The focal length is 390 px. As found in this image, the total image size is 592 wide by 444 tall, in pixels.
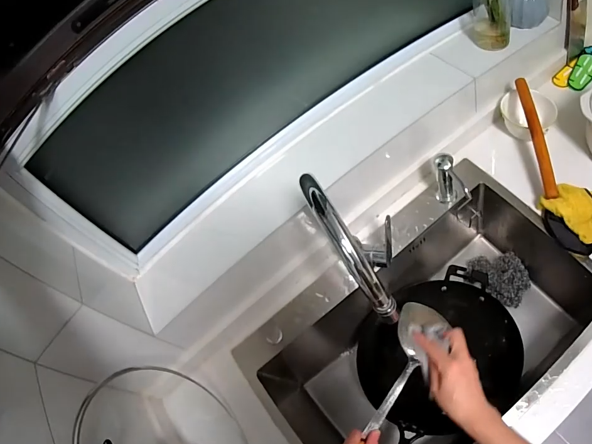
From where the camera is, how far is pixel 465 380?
43.4 cm

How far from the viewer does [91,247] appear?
25.22 inches

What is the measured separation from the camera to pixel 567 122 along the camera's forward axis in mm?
659

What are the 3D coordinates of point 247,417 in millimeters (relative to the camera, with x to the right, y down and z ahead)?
(-109, 369, 675)

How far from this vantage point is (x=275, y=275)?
714 mm

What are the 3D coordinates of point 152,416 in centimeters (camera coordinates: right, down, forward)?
(-32.3, 39.0, 69.9)

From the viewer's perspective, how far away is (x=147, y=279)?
742 mm

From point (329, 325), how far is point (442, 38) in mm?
699

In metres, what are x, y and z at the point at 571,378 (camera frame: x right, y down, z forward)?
(0.438, 0.263, 0.478)

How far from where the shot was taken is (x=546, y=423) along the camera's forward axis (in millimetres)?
469

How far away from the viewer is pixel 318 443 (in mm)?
663

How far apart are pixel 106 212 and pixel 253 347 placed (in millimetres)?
379

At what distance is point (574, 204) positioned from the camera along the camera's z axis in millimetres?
577

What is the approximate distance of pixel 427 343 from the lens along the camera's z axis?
1.612ft

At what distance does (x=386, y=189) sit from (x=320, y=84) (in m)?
0.25
